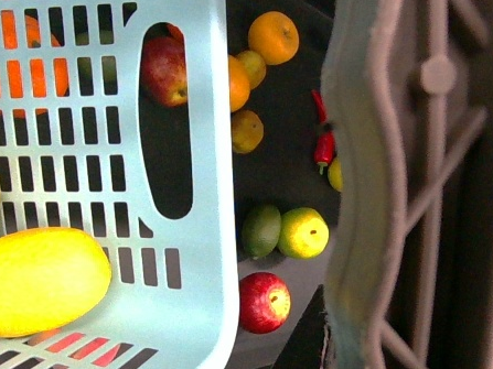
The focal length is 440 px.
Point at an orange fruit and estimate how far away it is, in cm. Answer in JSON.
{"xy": [272, 34], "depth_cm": 66.6}
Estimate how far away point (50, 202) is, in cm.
24.4
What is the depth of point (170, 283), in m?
0.24
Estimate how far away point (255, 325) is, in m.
0.54
